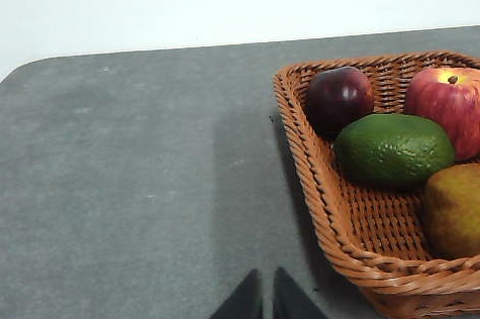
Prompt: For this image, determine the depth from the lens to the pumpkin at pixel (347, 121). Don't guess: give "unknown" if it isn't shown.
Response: unknown

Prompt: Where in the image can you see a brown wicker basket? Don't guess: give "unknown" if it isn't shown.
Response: (412, 285)

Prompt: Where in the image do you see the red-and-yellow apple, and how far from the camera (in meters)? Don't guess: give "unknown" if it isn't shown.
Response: (453, 106), 0.339 m

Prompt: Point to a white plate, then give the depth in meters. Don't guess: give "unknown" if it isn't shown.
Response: unknown

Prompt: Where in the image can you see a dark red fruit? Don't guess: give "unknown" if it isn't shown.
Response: (339, 98)

